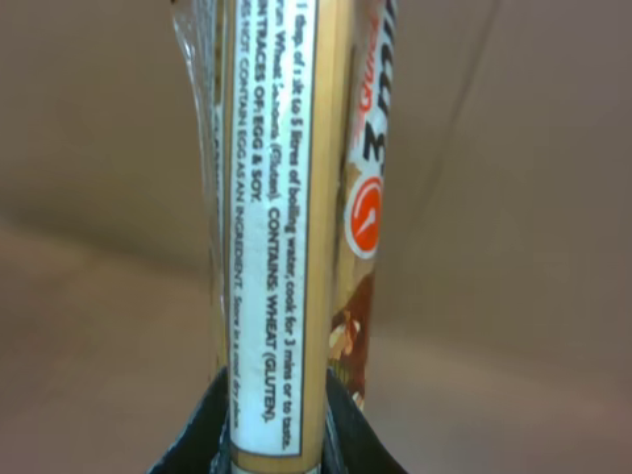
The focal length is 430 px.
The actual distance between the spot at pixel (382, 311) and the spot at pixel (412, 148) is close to 0.18 m.
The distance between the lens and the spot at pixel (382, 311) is 0.46 m.
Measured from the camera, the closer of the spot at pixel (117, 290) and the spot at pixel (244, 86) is the spot at pixel (244, 86).
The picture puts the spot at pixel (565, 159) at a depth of 0.34 m.
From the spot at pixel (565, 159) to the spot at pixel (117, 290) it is 0.45 m.
